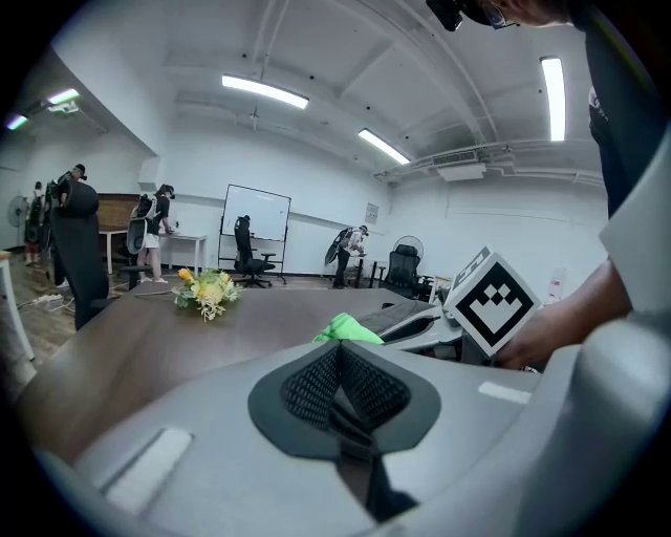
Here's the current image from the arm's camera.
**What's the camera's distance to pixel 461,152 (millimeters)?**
1987

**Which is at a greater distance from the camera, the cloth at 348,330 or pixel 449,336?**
cloth at 348,330

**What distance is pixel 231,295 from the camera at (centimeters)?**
43.8

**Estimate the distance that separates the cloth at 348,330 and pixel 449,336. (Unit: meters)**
0.123

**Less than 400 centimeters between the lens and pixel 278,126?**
Yes.

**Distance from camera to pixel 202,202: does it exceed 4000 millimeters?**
No.

